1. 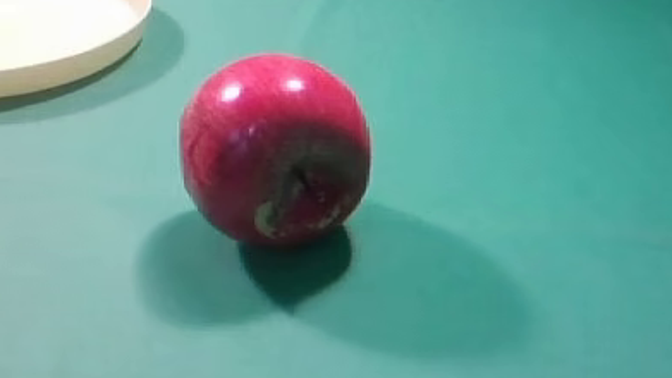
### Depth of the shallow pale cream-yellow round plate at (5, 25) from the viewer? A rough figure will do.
approximately 533mm

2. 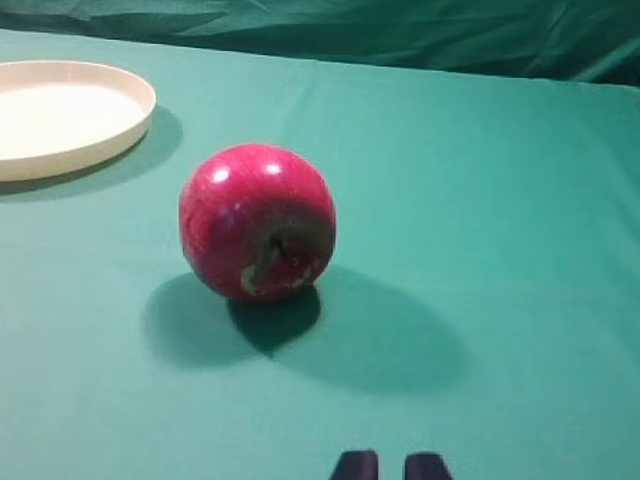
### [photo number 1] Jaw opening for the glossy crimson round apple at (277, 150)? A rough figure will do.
approximately 76mm

